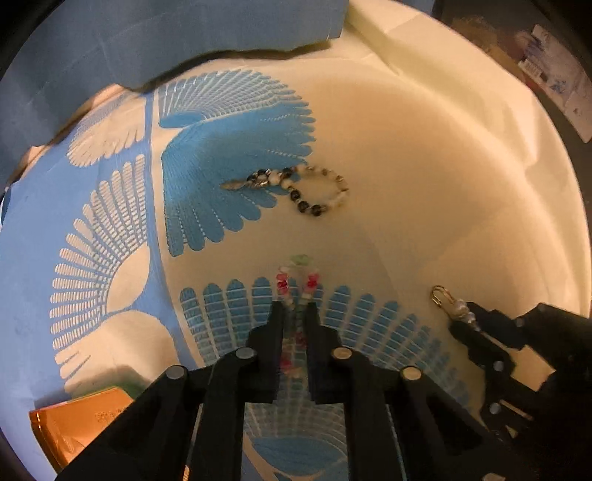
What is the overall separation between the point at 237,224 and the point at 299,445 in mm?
151

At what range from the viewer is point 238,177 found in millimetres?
162

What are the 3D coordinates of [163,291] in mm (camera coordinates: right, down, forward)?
(-86, 27, 131)

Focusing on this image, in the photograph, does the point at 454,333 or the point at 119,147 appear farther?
the point at 119,147

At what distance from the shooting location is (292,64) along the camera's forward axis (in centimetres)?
23.4

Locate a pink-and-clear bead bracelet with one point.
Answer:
(298, 281)

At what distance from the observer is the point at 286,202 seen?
15.6cm

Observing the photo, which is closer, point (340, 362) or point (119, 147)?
point (340, 362)

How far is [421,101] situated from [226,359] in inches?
13.67

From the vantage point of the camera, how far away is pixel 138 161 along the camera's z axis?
0.550ft

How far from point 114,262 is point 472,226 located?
0.994 ft

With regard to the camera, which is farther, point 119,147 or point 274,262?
point 119,147

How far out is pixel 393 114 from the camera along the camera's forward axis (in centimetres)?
20.5

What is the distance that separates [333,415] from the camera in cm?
11.0

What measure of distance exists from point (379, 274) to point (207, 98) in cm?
24.7

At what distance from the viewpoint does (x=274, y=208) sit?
15.4cm

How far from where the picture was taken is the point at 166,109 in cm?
19.5

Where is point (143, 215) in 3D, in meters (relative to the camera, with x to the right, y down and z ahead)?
(-0.118, -0.028, 0.149)
